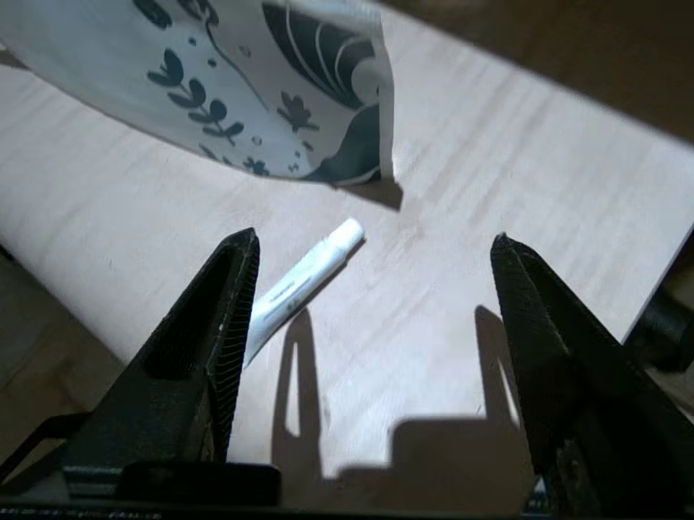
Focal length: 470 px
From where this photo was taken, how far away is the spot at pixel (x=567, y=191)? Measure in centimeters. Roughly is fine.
Close to 19cm.

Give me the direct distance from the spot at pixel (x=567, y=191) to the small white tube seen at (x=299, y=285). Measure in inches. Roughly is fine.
Approximately 4in.

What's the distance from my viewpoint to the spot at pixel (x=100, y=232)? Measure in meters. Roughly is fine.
Maybe 0.21m.

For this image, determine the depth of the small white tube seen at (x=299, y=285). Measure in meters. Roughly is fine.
I'd say 0.18m.

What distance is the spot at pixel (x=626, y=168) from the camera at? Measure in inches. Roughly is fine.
I'd estimate 7in.

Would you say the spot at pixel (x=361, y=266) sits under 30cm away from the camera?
Yes.

